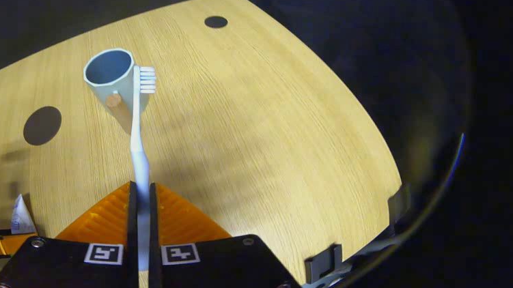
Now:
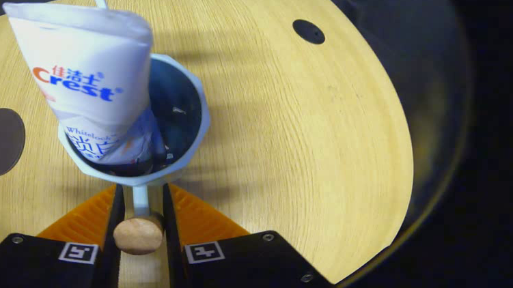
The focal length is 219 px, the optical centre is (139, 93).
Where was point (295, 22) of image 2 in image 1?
[206, 19]
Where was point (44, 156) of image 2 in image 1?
[76, 121]
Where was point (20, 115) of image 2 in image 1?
[57, 108]
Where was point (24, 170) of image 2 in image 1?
[63, 134]
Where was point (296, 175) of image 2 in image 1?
[215, 96]
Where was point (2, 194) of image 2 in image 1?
[53, 150]
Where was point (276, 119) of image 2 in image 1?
[195, 73]
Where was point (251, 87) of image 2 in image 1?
[178, 61]
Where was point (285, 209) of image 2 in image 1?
[216, 114]
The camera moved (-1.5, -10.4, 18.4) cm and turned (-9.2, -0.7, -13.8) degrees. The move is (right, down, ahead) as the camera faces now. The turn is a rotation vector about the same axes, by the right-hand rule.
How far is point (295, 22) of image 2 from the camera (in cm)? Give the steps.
Same point in image 1: (206, 19)
Lens distortion: too large to triangulate
Depth ≈ 24.4 cm
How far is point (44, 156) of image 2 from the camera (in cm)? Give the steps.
Same point in image 1: (76, 121)
Lens distortion: too large to triangulate
Depth ≈ 19.6 cm
